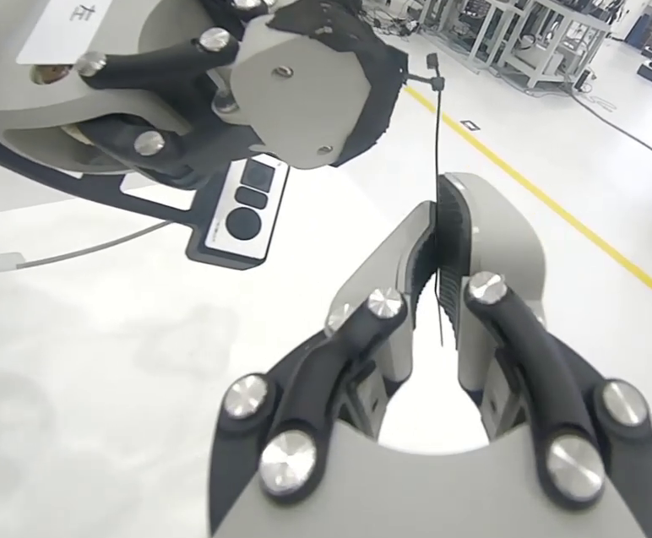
the surface at 595,319 depth estimate (m) = 1.43
point-to-point distance the surface at 638,323–the surface at 589,93 (m) = 3.55
Euclidean distance the surface at 374,90 to the surface at 171,378 (m) = 0.30
lens-to-surface at 486,7 distance (m) = 3.21
the surface at 638,323 range from camera (m) = 1.44
the surface at 89,19 depth from viewpoint (m) = 0.13
distance from camera to the surface at 374,90 (m) = 0.12
camera range to the surface at 589,93 (m) = 3.53
